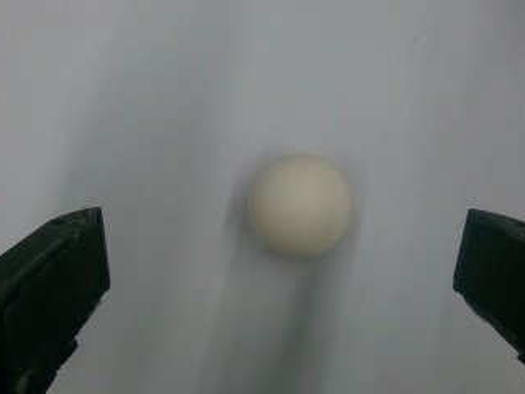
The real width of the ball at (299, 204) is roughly 39 millimeters.
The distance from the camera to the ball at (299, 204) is 124 millimeters.
